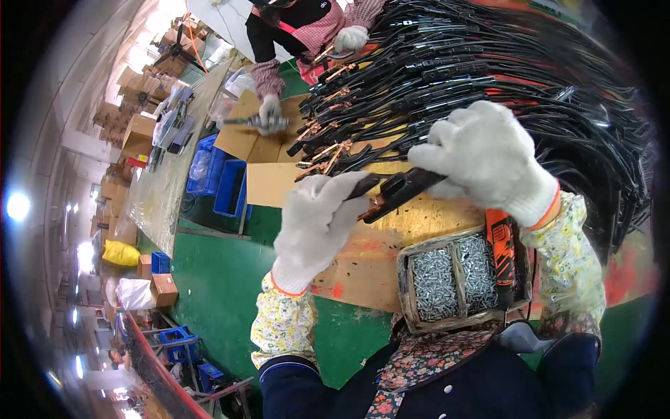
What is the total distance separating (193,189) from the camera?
1.863 meters

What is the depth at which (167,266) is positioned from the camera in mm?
1919

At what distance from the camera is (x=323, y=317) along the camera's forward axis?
125.0cm

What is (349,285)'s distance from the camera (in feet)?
1.499

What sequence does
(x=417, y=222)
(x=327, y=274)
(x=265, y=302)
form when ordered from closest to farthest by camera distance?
(x=265, y=302)
(x=417, y=222)
(x=327, y=274)

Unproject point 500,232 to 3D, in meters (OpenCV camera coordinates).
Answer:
(0.255, 0.032, 0.276)

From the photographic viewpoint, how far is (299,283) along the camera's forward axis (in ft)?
0.783

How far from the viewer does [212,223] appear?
1792mm

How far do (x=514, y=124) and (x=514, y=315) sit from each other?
40.3cm

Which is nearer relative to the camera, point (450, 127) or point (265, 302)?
point (450, 127)

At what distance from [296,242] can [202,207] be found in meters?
2.185

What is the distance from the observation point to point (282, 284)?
0.789 feet

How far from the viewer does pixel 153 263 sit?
182.7 centimetres

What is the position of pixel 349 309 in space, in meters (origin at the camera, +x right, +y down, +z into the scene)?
(0.049, 0.595, 1.219)

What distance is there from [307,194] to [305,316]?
0.173 meters

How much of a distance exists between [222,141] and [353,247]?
25.53 inches

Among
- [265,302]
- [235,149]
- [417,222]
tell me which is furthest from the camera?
[235,149]

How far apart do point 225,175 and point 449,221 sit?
176.7 cm

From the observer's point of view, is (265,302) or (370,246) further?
(370,246)

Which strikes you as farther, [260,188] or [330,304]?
[330,304]

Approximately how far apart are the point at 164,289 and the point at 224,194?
141.1 centimetres

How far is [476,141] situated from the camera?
0.151 metres

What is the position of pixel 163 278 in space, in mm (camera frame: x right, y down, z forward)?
(-2047, 763, 1752)
